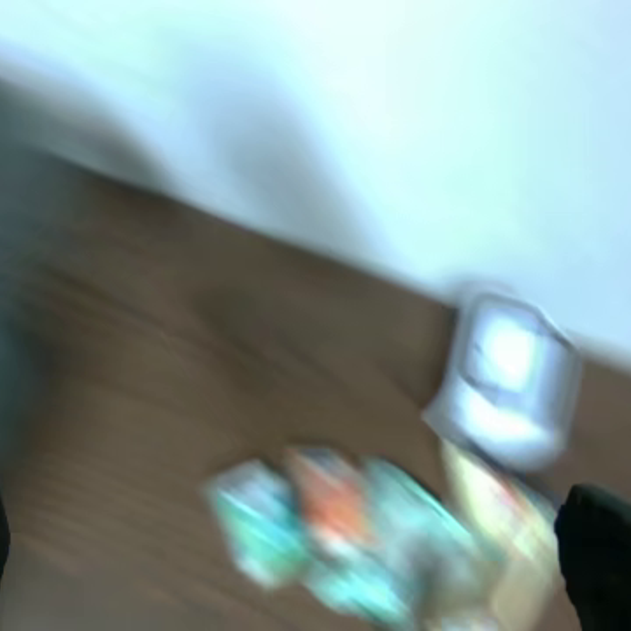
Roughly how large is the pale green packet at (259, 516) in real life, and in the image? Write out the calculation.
True size ~ 10.1 cm
Opposite edges: (239, 465), (285, 582)
Apparent size = sqrt((285 - 239)**2 + (582 - 465)**2) = 126 px
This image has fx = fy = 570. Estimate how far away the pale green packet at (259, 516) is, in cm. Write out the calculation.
Distance from the camera = focal length * true size / apparent size = 570 * 10.1 / 126 = 45.7 cm
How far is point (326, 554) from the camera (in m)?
0.47
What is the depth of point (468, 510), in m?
0.52
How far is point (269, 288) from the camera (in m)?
0.58
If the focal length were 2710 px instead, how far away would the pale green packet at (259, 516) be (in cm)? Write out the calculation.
Distance from the camera = focal length * true size / apparent size = 2710 * 10.1 / 126 = 217.2 cm
